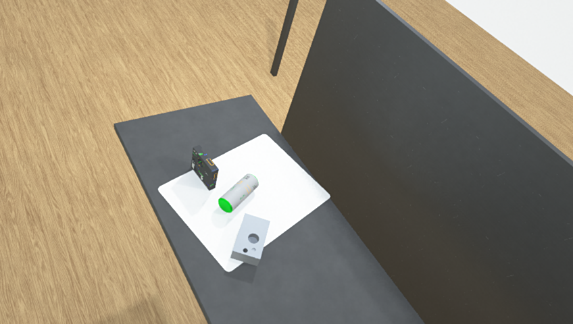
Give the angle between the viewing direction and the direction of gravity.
approx. 43°
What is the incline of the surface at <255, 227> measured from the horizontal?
approx. 0°
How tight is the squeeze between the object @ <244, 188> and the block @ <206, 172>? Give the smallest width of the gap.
approx. 1.7 inches
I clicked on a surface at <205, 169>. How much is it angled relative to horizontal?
approx. 88°
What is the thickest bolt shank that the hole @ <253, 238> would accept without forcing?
approx. 1.2 inches
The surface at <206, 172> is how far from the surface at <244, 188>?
approx. 4.6 inches
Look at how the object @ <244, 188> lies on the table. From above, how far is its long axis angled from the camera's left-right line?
approx. 56°
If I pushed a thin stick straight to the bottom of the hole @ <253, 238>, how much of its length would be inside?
approx. 0.8 inches
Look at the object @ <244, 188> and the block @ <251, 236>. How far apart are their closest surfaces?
approx. 1.3 inches
